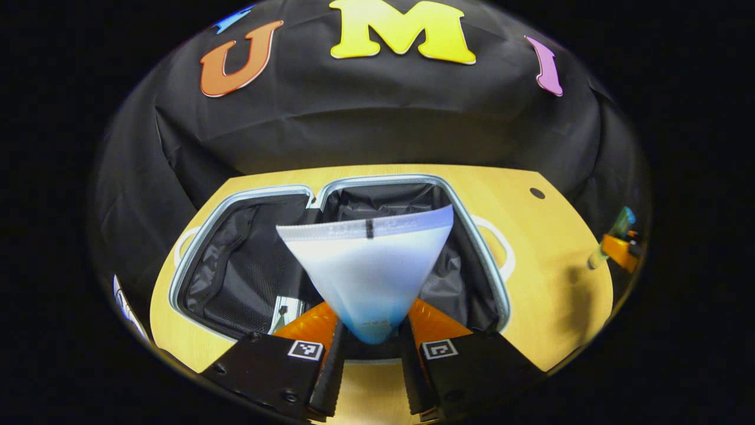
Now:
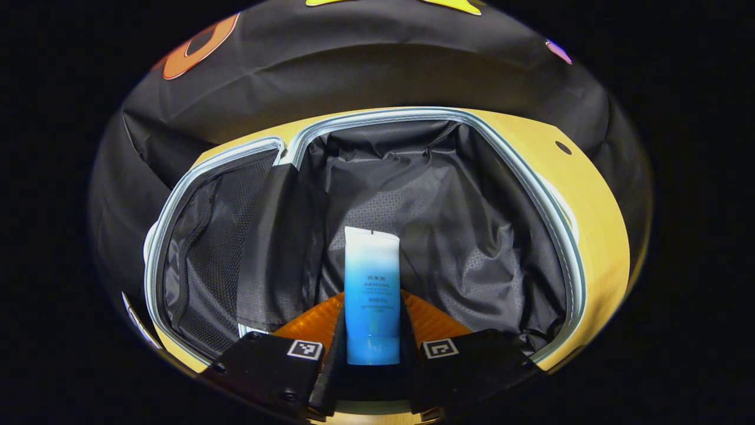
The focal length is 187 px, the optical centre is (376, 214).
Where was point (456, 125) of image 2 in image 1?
[431, 187]
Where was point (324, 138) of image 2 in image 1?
[339, 191]
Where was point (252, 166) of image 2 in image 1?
[286, 203]
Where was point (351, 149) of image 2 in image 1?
[357, 201]
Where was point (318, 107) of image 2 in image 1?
[335, 158]
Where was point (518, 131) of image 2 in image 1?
[493, 183]
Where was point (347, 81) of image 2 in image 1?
[359, 141]
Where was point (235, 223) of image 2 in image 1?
[273, 241]
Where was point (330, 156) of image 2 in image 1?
[341, 204]
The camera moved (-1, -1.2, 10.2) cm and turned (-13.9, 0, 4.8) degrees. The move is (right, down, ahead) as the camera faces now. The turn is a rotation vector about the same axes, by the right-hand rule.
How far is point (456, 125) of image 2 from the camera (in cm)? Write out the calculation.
In image 1: (431, 187)
Lens distortion: too large to triangulate
Depth by eye ≈ 20.2 cm
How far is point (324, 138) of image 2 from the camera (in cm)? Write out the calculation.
In image 1: (339, 191)
Lens distortion: too large to triangulate
Depth by eye ≈ 20.0 cm
